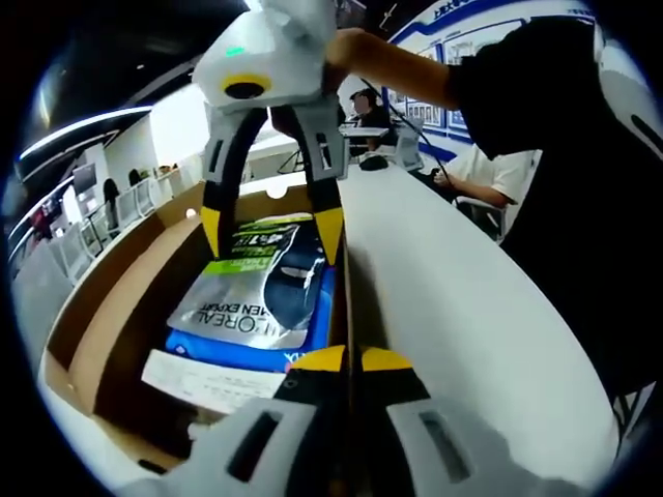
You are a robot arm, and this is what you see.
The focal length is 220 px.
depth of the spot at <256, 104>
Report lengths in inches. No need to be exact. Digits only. 5
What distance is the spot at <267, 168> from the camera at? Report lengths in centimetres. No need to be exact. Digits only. 199
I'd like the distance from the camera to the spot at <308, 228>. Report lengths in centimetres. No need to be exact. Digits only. 22
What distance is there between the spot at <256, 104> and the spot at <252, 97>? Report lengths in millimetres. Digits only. 17
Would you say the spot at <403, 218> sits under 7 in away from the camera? no
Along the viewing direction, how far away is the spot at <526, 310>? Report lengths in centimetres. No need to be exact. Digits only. 17
